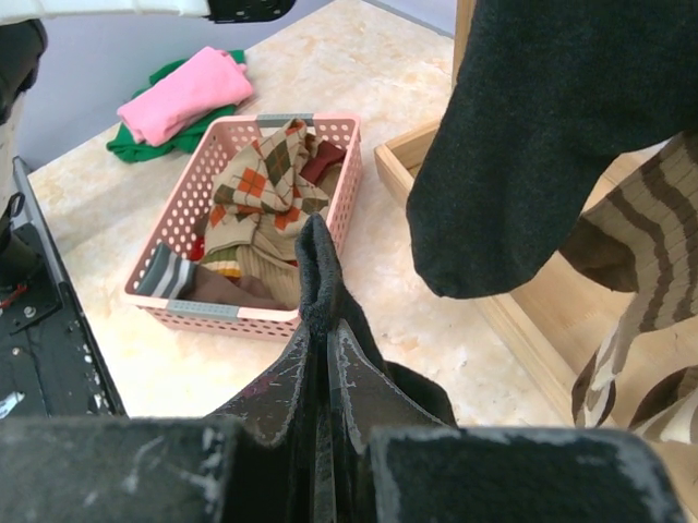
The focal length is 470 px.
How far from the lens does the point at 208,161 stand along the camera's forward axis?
2.027 feet

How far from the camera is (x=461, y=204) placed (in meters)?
0.209

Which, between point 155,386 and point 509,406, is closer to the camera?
point 509,406

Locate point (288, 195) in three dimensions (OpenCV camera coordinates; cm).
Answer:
(-7.1, -7.7, 55.3)

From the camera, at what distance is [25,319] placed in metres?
0.588

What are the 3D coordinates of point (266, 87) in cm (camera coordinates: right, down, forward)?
(-14.3, -30.1, 81.3)

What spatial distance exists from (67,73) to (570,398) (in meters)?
0.896

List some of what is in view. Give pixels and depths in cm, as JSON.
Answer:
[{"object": "argyle sock", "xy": [263, 180], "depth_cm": 55.1}]

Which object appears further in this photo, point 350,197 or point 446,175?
point 350,197

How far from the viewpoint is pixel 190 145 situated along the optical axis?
2.396 feet

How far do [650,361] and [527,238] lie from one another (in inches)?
12.09

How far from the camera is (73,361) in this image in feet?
1.780

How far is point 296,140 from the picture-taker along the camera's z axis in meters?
0.578

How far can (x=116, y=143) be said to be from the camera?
75.4 centimetres

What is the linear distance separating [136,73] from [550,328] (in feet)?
2.713

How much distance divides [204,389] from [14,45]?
354 mm

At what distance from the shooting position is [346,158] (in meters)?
0.541

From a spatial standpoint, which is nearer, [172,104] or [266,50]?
[172,104]
